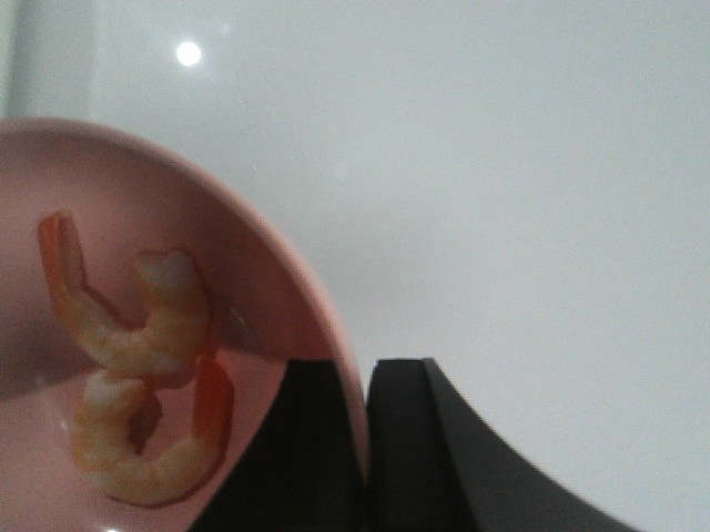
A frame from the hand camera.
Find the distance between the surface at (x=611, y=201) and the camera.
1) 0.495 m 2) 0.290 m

2)

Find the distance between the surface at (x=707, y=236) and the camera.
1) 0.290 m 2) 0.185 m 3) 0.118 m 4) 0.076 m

1)

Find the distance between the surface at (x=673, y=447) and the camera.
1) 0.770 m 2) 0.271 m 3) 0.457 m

2)

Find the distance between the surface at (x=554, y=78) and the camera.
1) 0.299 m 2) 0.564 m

1)

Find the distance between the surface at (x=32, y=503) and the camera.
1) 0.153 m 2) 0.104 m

1)

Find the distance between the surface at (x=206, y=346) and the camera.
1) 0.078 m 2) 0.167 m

2)

